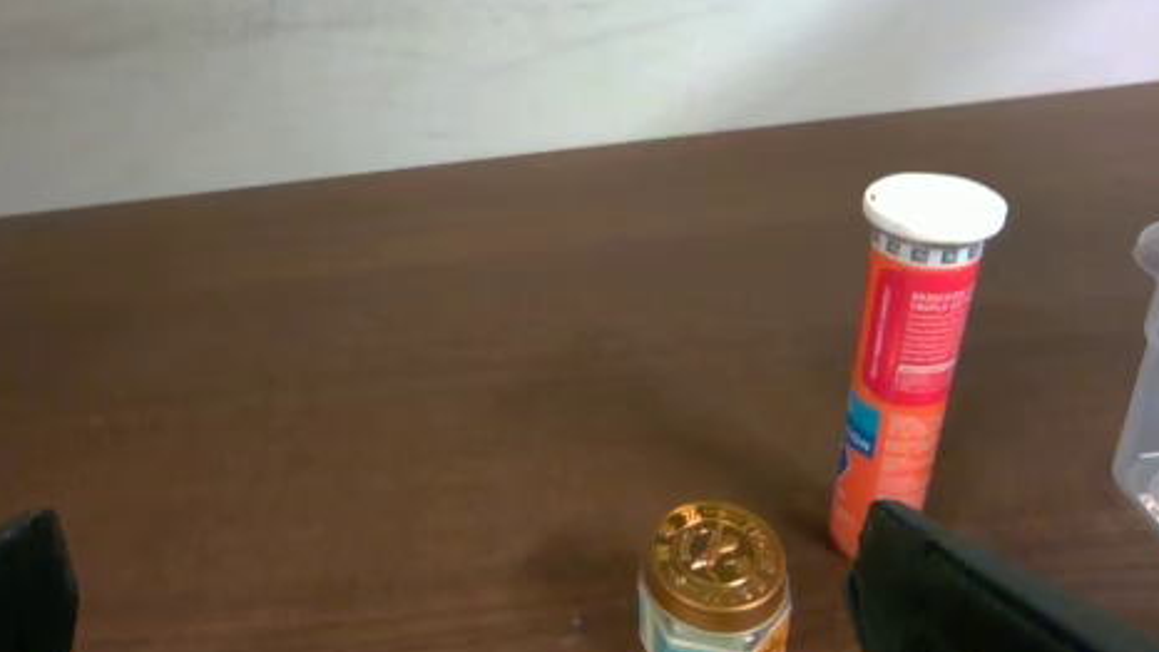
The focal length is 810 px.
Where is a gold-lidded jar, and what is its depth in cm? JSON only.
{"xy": [715, 608], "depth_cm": 21.4}
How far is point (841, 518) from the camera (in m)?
0.276
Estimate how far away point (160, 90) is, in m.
0.619
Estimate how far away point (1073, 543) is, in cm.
27.4
